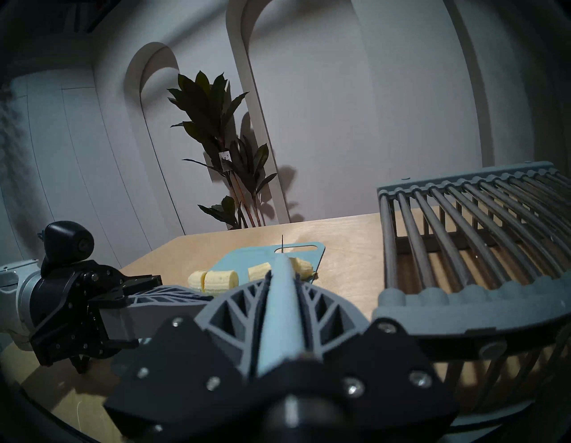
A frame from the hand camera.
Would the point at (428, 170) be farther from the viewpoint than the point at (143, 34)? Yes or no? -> no
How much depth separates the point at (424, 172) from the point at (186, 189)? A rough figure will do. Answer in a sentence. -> Along the optical axis, the point at (186, 189) is offset behind the point at (424, 172) by 1.0 m.
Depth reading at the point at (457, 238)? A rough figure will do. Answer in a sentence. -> The distance between the camera and the point at (457, 238) comes out to 0.2 m.
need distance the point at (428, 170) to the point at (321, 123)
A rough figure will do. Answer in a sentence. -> The estimated distance from the point at (321, 123) to the point at (428, 170) is 0.7 m.
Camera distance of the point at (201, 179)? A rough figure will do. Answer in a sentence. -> From the viewpoint of this photo, the point at (201, 179) is 2.0 m away.
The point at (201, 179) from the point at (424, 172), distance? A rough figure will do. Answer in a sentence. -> The direct distance between the point at (201, 179) and the point at (424, 172) works out to 1.8 m.
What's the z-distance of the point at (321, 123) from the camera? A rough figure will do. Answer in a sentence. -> The camera depth at the point at (321, 123) is 1.4 m.
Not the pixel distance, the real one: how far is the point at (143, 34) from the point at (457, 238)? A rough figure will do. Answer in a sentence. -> The point at (143, 34) and the point at (457, 238) are 2.5 m apart.
